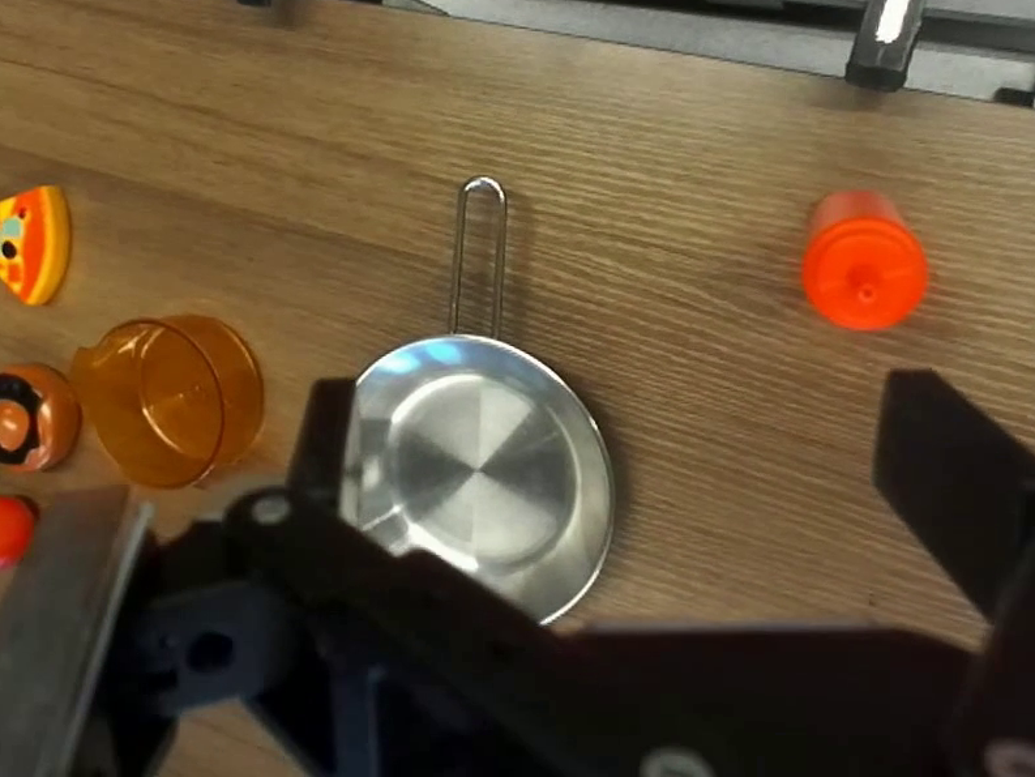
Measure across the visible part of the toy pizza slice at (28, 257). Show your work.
Physical size ~ 5.8 cm
Opposite edges: (5, 199), (46, 301)
Size in the image = sqrt((46 - 5)**2 + (301 - 199)**2) = 110 px
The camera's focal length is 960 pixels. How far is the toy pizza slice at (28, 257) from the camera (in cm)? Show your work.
Distance from the camera = focal length * physical size / size in the image = 960 * 5.8 / 110 = 50.6 cm
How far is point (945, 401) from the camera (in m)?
0.14
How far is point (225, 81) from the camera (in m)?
0.47
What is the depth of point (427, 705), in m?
0.08
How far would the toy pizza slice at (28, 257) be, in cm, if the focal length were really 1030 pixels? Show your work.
Distance from the camera = focal length * physical size / size in the image = 1030 * 5.8 / 110 = 54.3 cm
